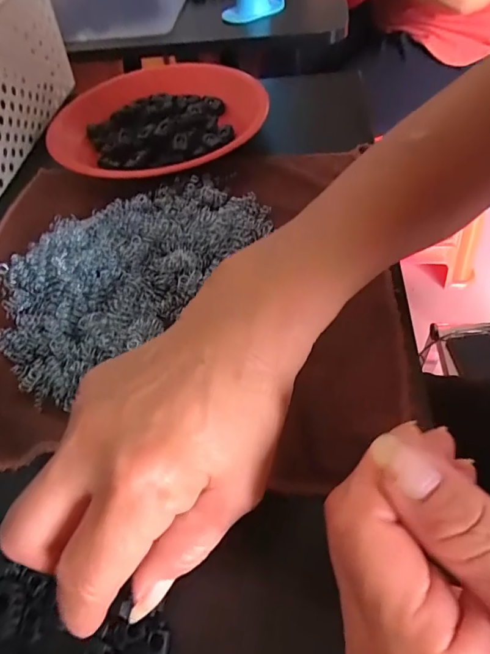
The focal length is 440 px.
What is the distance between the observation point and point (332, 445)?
227 millimetres

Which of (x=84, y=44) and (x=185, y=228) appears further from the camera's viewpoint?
(x=84, y=44)

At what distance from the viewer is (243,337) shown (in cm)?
17.2

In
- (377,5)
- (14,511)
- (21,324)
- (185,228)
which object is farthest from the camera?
(377,5)

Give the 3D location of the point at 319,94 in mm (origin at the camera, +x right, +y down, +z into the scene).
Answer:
(82, -256, 491)

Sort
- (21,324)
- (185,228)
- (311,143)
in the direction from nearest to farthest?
(21,324), (185,228), (311,143)

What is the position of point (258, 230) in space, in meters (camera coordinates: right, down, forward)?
(0.009, -0.068, 0.314)

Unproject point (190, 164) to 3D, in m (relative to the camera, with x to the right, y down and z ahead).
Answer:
(-0.042, -0.124, 0.339)

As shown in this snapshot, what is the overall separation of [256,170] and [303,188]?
0.145 feet

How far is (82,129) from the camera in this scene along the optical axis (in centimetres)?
41.2

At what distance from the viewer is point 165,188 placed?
0.346m

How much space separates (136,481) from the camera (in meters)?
0.134

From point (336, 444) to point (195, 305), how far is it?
0.341 ft

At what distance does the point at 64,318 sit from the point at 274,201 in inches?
6.91

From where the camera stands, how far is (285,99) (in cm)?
49.3

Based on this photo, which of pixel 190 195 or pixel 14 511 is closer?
pixel 14 511

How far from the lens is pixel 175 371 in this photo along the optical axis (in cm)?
16.2

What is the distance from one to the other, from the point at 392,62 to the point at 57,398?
0.765 meters

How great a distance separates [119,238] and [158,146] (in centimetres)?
10.7

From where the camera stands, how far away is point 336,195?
20.8 cm

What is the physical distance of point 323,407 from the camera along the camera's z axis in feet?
0.801

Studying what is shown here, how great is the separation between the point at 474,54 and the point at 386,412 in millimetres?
792

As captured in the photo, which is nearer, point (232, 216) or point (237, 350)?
point (237, 350)
